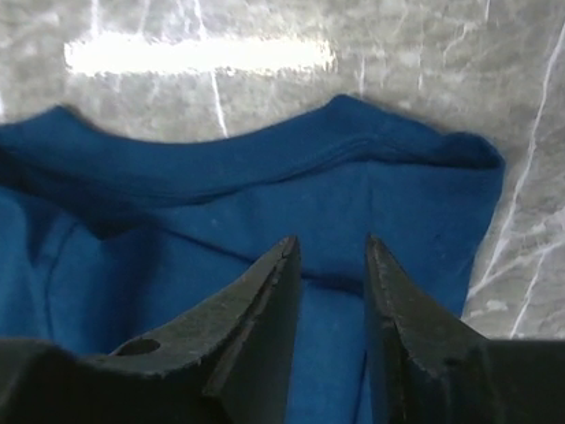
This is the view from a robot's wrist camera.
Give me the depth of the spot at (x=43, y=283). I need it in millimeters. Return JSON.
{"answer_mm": 237}
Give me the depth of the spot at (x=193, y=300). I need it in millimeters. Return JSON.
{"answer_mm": 258}
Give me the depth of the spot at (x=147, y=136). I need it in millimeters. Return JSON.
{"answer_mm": 254}
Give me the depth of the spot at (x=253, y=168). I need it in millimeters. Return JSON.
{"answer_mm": 241}
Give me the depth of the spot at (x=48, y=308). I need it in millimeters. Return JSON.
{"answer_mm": 241}
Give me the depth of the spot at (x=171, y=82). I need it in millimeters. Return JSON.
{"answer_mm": 244}
